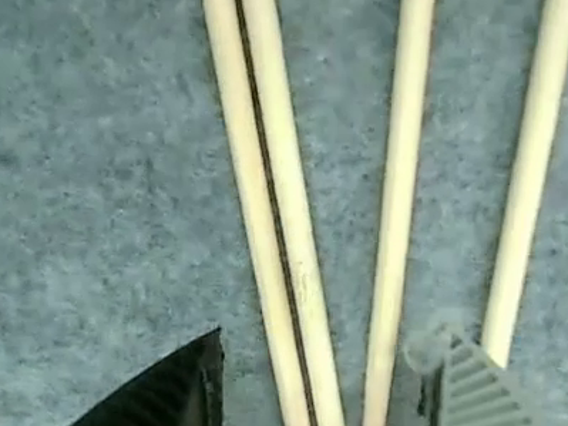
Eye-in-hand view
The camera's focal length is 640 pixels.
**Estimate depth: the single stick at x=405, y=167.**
12.0 centimetres.

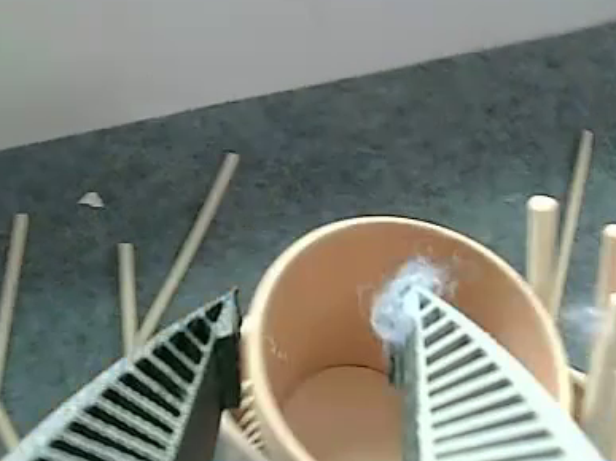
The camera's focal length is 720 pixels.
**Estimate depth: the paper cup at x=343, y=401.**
23.8 centimetres.

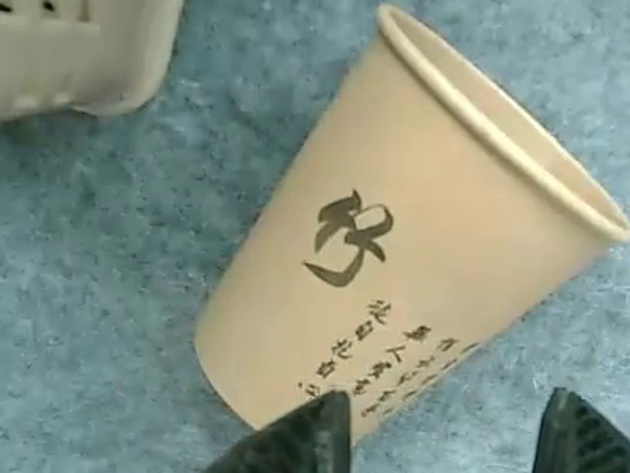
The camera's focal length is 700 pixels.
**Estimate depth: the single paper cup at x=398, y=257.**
13.7 centimetres.

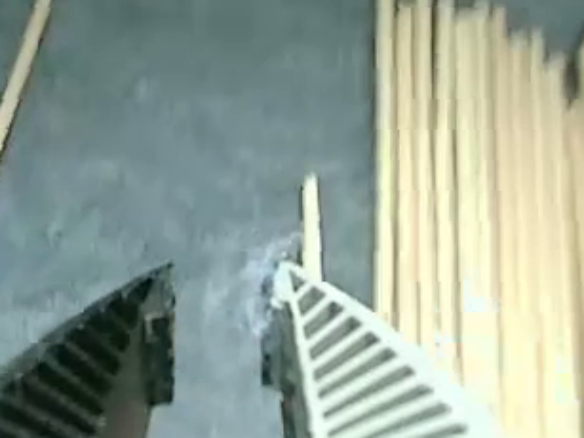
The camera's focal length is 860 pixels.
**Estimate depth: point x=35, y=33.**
30.1 centimetres.

